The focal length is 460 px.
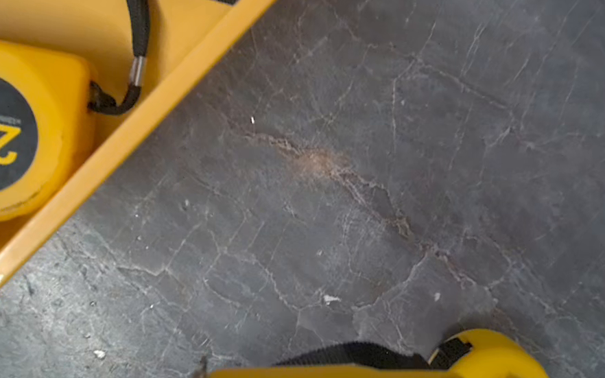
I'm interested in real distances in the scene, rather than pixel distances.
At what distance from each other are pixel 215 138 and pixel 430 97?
0.090m

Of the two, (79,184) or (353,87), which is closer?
(79,184)

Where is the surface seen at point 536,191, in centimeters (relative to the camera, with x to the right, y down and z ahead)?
(10.6, 0.0, 20.1)

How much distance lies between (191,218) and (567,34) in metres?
0.176

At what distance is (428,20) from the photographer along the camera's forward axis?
7.30 inches

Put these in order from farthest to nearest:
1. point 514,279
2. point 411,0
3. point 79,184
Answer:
point 514,279 > point 411,0 > point 79,184

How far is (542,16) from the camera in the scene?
18.9 cm

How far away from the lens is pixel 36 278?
0.188 m

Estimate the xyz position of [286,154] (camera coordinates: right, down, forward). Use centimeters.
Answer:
(-0.6, -1.4, 18.9)

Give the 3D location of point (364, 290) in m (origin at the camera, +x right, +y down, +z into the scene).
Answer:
(0.028, 0.041, 0.201)

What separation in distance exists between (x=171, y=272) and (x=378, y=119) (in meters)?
0.103

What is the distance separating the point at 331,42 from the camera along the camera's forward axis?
184 millimetres

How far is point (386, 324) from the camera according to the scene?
0.204 m

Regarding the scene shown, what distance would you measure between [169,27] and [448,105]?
0.116 m

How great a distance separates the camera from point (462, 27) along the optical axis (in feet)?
0.614

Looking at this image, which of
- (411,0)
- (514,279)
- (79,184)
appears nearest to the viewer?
(79,184)

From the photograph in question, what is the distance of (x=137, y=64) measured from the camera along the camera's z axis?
0.173m

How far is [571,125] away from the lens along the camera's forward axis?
0.650 ft

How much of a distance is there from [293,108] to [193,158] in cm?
4.4

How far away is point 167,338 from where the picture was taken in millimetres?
196

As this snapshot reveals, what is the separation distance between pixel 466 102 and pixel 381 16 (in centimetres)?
5.0

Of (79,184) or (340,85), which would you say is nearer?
(79,184)
